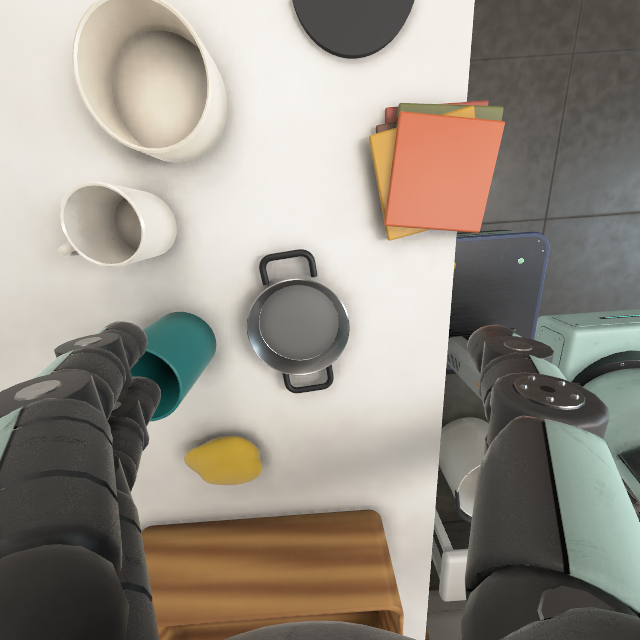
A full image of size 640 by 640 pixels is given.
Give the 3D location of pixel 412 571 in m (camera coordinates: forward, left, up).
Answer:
(0.654, -0.204, -0.553)

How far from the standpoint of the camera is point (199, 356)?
40.1 centimetres

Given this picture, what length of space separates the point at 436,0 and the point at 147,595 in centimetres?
53.9

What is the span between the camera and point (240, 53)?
35.3 cm

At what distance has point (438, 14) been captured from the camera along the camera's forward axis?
0.346 meters

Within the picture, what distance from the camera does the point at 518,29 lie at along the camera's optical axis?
1.102 m

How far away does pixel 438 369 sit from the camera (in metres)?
0.495

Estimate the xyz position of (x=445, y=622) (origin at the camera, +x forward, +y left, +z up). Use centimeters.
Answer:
(173.2, -73.1, -176.2)

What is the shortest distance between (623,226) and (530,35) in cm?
89.6

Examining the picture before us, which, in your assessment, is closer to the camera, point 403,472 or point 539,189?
point 403,472

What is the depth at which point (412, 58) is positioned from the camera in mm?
359

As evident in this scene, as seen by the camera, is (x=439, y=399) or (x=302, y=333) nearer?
(x=302, y=333)

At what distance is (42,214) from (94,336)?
0.426 meters

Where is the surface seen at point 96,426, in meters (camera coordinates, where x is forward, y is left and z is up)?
(0.073, 0.055, -0.026)

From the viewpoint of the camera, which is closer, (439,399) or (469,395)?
(439,399)

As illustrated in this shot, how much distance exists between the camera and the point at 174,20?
1.018 ft

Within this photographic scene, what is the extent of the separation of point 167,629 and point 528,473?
3.095 feet

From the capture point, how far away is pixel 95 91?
1.082 ft

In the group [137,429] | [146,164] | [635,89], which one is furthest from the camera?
[635,89]

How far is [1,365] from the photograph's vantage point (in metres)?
0.472

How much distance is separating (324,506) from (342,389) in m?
0.265

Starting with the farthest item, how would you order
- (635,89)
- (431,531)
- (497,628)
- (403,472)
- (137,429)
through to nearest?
(635,89) > (431,531) > (403,472) > (137,429) > (497,628)

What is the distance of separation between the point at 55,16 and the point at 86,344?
1.540 feet
